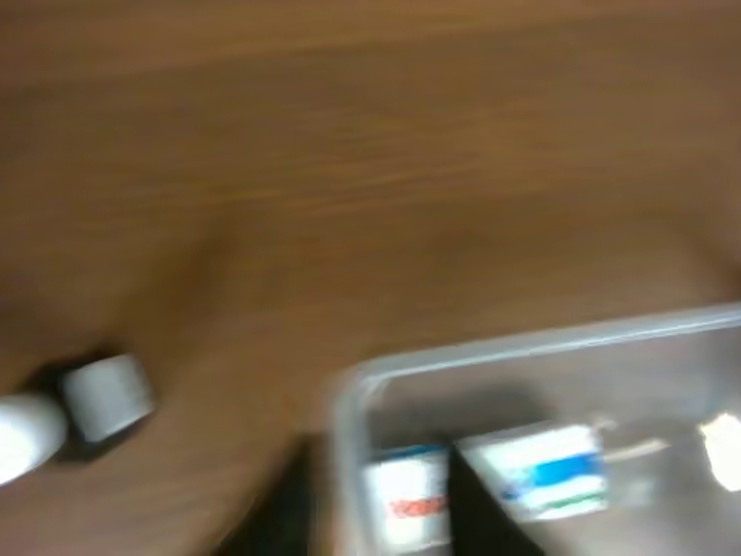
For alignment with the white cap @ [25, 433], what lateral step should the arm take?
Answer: 0.129 m to the left
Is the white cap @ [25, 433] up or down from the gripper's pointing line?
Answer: down
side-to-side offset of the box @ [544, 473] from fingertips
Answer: 0.087 m to the right
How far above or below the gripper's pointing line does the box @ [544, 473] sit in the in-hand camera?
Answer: 0.139 m down
